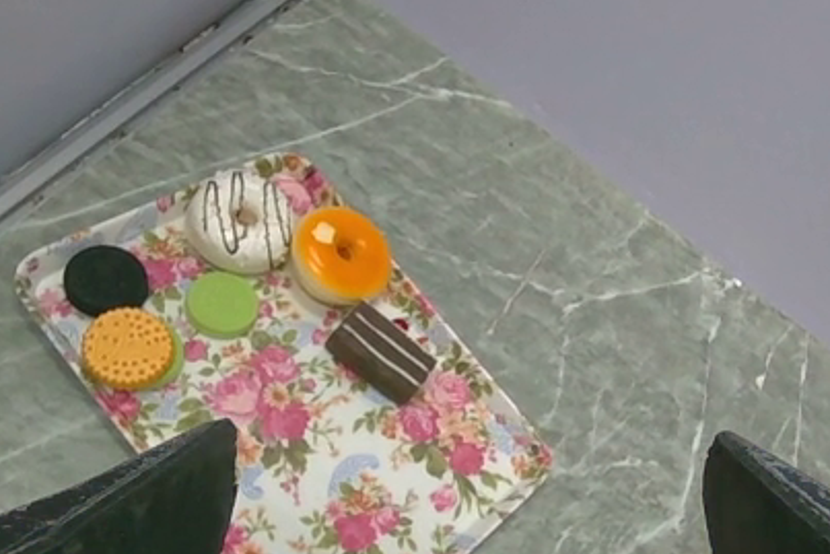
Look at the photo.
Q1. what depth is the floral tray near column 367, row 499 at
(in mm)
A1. It's 496 mm away.

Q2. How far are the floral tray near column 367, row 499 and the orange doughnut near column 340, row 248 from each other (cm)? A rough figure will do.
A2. Somewhere around 17 cm.

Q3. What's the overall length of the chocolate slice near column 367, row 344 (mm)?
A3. It measures roughly 64 mm.

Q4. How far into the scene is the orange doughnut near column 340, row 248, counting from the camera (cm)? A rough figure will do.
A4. I'd estimate 54 cm.

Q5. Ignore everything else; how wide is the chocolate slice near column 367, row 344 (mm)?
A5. The chocolate slice near column 367, row 344: about 39 mm.

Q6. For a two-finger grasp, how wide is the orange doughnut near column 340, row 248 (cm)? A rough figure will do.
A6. I'd say 6 cm.

